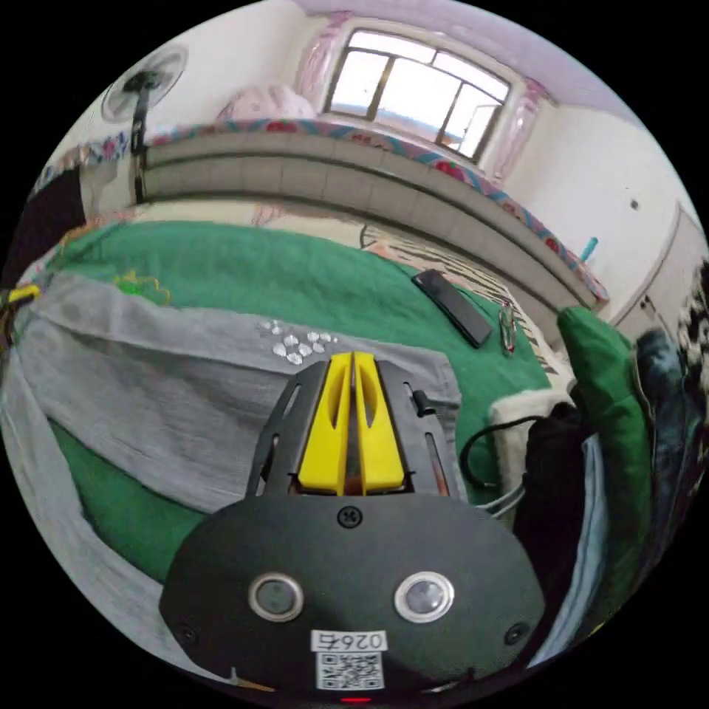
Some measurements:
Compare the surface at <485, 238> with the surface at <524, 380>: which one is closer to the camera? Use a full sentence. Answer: When the surface at <485, 238> and the surface at <524, 380> are compared by distance to the camera, the closer is the surface at <524, 380>.
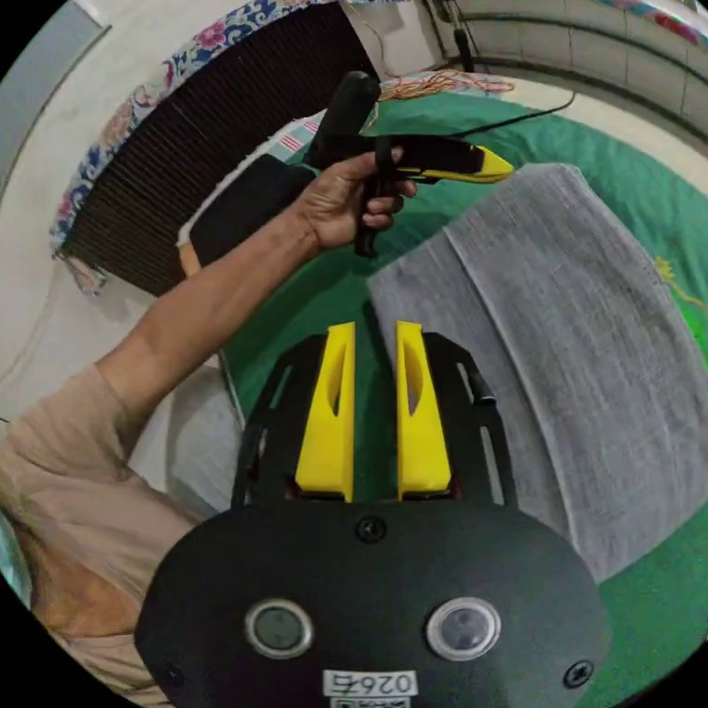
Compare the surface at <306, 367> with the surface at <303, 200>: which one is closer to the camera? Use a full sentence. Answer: When the surface at <306, 367> and the surface at <303, 200> are compared by distance to the camera, the closer is the surface at <306, 367>.
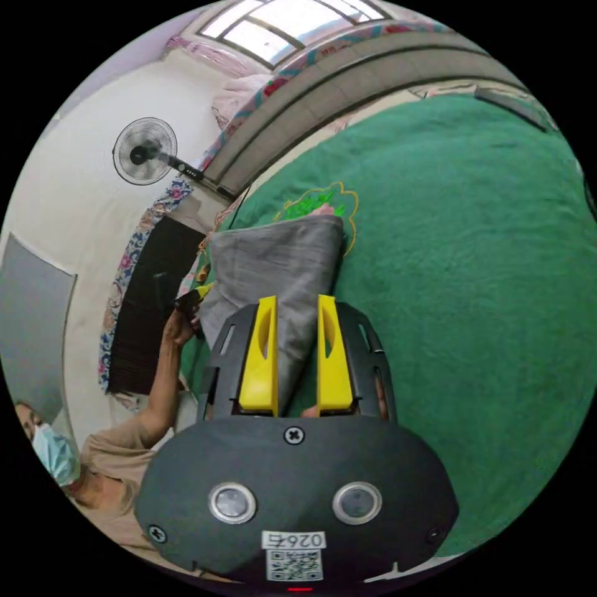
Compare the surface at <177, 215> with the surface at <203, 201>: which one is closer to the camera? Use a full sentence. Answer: When the surface at <177, 215> and the surface at <203, 201> are compared by distance to the camera, the closer is the surface at <177, 215>.
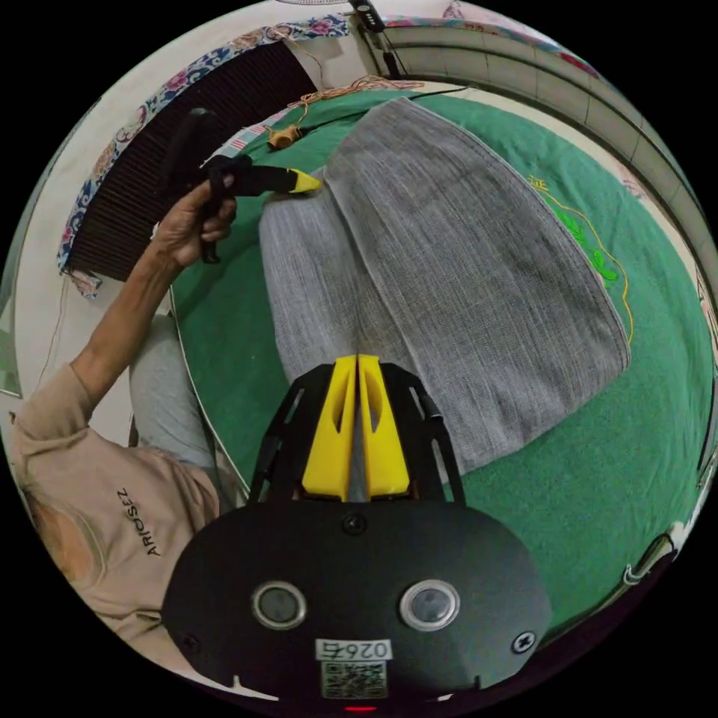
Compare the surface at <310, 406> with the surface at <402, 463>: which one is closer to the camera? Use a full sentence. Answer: When the surface at <310, 406> and the surface at <402, 463> are compared by distance to the camera, the closer is the surface at <402, 463>.
